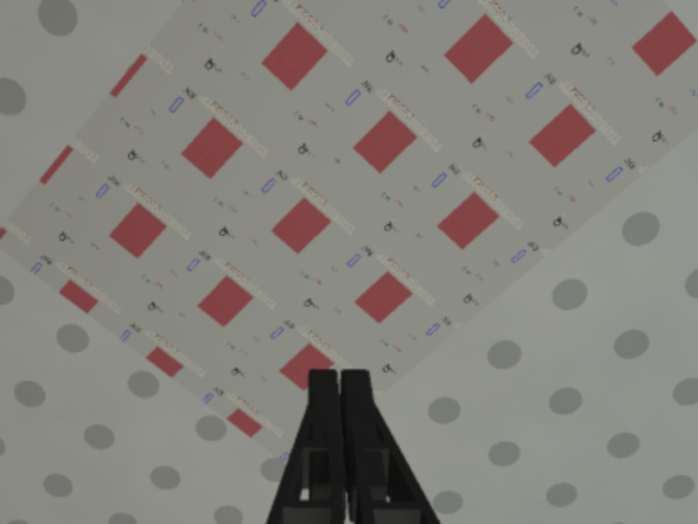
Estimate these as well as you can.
Prompt: Is the spot at [233, 514] less than 30 in out from the lens?
Response: Yep.

Prompt: Work out how far the spot at [96, 223] is from the camera's viewpoint. (in inches)
Response: 14.0 in.

Prompt: How far is it from the spot at [96, 223] over to the spot at [466, 73] (inches)?
Response: 7.5 in.

